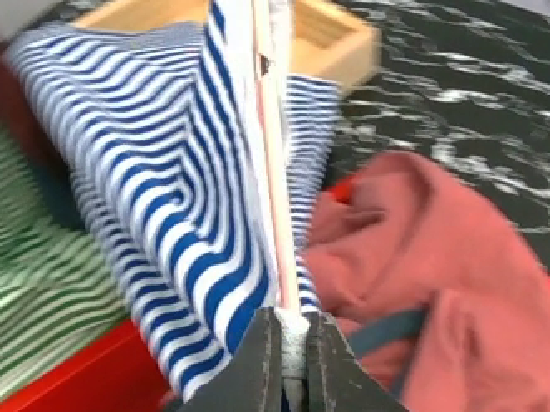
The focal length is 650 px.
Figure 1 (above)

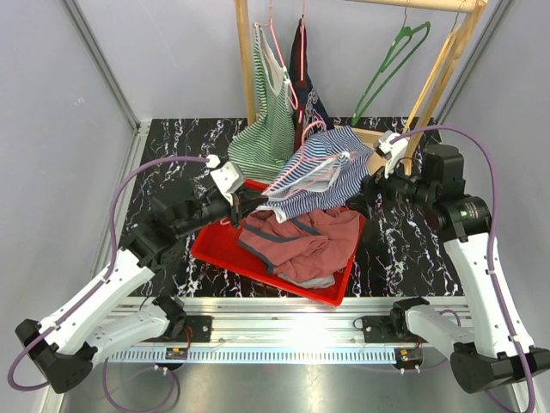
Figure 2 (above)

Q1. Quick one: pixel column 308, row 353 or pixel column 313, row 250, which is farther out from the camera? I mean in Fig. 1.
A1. pixel column 313, row 250

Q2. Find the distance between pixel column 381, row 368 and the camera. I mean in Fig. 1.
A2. 14.7 inches

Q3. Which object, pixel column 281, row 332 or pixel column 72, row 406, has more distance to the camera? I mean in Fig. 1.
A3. pixel column 72, row 406

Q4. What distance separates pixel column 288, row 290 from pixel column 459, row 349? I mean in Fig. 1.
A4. 10.1 inches

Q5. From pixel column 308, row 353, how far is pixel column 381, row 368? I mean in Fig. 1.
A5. 10.8 inches

